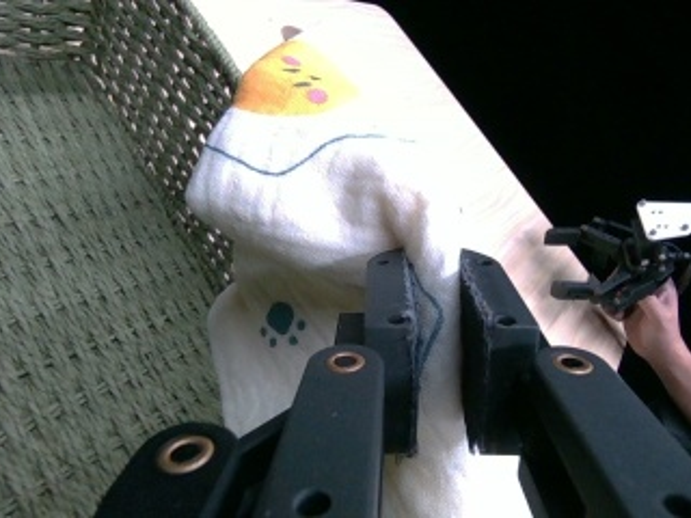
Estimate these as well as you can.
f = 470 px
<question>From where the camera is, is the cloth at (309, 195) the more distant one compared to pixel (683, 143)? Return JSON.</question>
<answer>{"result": false}</answer>
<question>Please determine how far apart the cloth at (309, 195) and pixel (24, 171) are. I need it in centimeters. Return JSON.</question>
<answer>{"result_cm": 23.2}</answer>
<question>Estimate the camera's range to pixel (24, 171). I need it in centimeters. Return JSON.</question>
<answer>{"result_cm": 27.3}</answer>
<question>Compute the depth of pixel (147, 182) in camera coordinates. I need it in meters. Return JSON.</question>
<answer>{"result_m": 0.310}</answer>
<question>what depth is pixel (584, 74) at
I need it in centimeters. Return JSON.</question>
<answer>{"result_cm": 110.0}</answer>
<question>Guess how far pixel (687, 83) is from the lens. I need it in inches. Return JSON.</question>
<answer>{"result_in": 38.7}</answer>
